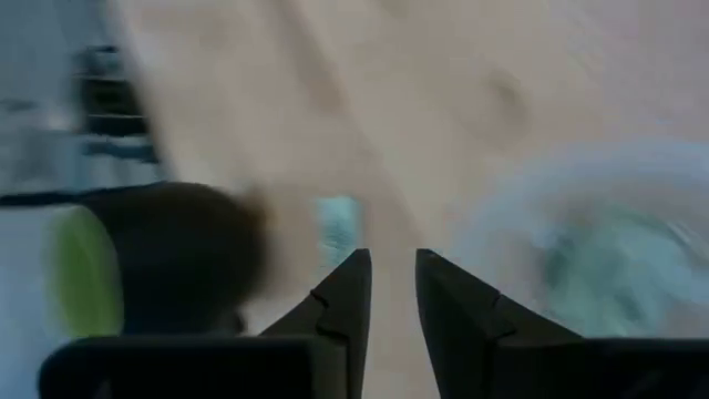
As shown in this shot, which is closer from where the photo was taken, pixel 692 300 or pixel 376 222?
pixel 692 300

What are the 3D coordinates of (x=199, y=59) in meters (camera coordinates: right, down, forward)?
(-0.125, -0.114, 0.284)

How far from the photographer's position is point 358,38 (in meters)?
0.204

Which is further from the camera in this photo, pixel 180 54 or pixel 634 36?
pixel 180 54

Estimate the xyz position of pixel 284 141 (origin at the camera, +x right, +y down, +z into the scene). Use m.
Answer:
(-0.049, -0.041, 0.242)

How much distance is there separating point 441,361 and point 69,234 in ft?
0.724

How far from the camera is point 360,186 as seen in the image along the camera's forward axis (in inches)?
8.36

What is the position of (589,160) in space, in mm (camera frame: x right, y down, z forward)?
(98, -18, 149)

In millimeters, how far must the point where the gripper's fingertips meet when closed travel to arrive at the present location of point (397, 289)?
102

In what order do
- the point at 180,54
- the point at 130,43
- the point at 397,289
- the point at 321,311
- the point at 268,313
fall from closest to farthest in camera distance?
the point at 321,311, the point at 397,289, the point at 268,313, the point at 180,54, the point at 130,43

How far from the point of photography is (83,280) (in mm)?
200

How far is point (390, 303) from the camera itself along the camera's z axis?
0.208m

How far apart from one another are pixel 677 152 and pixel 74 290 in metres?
0.302

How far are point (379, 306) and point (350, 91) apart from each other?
0.128 meters

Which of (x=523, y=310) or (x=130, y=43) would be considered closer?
(x=523, y=310)

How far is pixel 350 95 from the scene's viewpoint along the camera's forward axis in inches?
8.28

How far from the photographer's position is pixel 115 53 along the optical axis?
354 mm

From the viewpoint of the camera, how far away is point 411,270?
0.199 m

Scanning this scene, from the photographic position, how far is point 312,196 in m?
0.232

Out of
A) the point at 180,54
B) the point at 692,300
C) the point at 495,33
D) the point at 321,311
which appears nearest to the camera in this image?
the point at 321,311

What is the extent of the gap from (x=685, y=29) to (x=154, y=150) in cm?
36.8

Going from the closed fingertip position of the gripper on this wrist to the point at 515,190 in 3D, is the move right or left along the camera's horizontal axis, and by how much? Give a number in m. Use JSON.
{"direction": "right", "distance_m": 0.064}

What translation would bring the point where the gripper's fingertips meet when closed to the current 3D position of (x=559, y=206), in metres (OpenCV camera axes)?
(0.079, -0.016, 0.048)

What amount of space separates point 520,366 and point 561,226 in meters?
0.127

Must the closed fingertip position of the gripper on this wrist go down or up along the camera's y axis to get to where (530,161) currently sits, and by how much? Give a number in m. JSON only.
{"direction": "up", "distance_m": 0.037}

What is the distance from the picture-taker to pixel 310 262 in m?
0.239

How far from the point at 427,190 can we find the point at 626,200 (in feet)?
0.281
